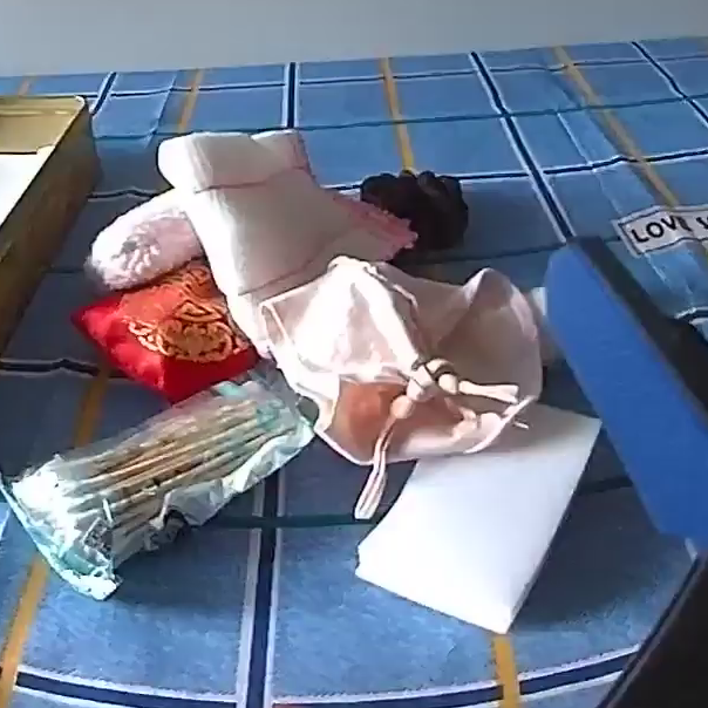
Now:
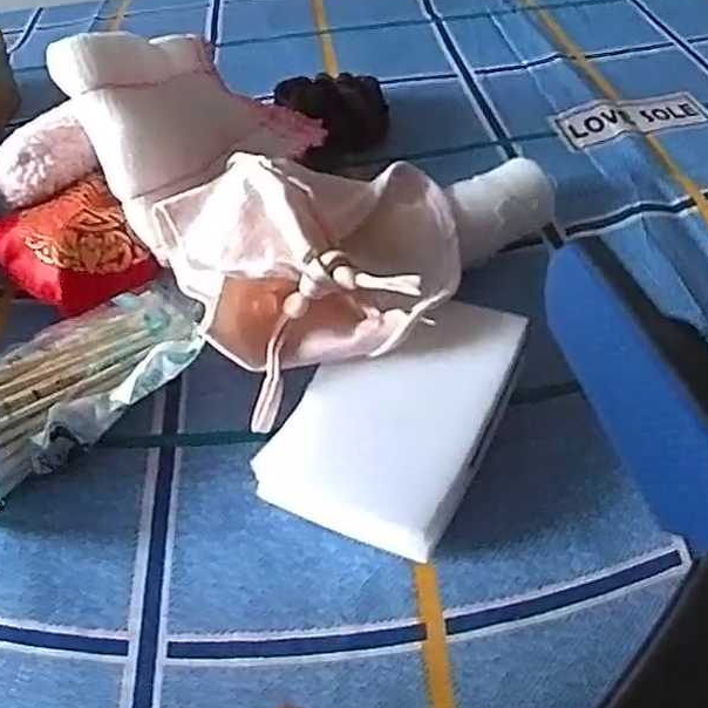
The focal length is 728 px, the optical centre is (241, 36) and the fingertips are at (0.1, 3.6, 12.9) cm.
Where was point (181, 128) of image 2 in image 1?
[283, 226]
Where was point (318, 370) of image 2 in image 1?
[417, 464]
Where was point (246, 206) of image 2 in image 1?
[353, 311]
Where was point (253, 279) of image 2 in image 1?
[365, 383]
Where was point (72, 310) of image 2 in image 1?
[174, 395]
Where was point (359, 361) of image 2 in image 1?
[454, 457]
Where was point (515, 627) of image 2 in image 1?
[579, 688]
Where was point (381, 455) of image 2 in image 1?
[468, 538]
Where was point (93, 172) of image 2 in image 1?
[194, 262]
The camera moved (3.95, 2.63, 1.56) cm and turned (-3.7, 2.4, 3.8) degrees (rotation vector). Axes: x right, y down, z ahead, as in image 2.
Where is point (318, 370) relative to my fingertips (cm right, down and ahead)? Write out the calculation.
Match in image 1: (417, 464)
Lens distortion: too large to triangulate
Depth by eye ≈ 24.3 cm
Right of the camera ≈ 2.8 cm
Down from the camera ≈ 12.1 cm
Offset = (right, down, depth) - fingertips = (2.8, 12.1, 24.3) - (0.1, 3.6, 12.9) = (2.7, 8.5, 11.4) cm
Would closing now pinch that exact spot? no
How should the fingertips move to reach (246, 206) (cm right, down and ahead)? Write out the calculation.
Match in image 1: (353, 311)
Lens distortion: too large to triangulate
Depth by eye ≈ 28.6 cm
Right of the camera = (x - centre x) * depth / focal length = (246 - 241) * 28.6 / 728 = 0.2 cm
Down from the camera = (y - centre y) * depth / focal length = (206 - 36) * 28.6 / 728 = 6.7 cm
Offset = (right, down, depth) - fingertips = (0.2, 6.7, 28.6) - (0.1, 3.6, 12.9) = (0.1, 3.1, 15.7) cm
Would closing now pinch that exact spot? no
